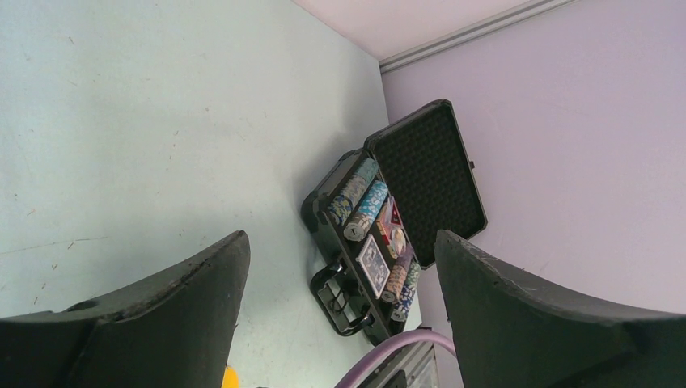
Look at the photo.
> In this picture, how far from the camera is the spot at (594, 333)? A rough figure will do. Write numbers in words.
Five centimetres
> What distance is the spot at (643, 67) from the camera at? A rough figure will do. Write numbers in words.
Sixty-nine centimetres
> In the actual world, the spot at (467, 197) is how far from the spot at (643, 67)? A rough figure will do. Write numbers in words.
Forty-three centimetres
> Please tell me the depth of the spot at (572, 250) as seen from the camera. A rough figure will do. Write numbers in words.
Seventy-seven centimetres
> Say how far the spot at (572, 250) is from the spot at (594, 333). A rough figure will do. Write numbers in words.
Eighty-six centimetres
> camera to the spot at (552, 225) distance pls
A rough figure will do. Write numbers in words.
Seventy-eight centimetres
